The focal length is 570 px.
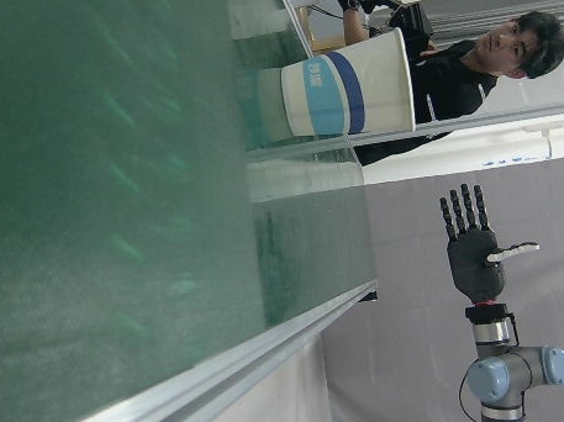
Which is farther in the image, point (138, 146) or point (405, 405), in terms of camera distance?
point (405, 405)

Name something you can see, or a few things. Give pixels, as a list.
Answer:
- person [486,56]

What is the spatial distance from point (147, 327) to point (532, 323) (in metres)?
1.634

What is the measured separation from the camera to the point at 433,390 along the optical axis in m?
1.630

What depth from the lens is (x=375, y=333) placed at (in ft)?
5.499

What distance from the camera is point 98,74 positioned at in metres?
0.138

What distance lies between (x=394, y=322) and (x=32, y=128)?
1.633 meters

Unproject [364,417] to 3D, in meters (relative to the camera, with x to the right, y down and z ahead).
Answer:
(0.236, 0.591, 1.673)

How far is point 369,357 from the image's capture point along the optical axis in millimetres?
1677

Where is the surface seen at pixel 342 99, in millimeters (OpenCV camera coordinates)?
(47, -87, 442)

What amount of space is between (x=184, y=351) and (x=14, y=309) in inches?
3.07

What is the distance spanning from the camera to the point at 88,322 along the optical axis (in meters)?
0.123

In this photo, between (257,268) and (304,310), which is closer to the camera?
(257,268)

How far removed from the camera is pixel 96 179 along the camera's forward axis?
5.19 inches

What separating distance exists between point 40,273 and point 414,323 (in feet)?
5.347

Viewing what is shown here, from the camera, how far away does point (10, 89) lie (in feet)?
0.346

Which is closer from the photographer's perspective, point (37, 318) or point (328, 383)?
point (37, 318)

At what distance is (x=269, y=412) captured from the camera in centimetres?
102.3
